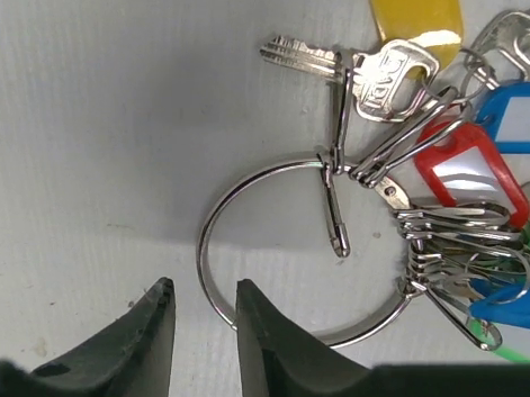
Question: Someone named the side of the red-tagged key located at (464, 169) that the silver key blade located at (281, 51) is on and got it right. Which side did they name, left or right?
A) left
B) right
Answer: A

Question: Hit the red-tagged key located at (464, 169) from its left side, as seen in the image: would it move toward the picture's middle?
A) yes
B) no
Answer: B

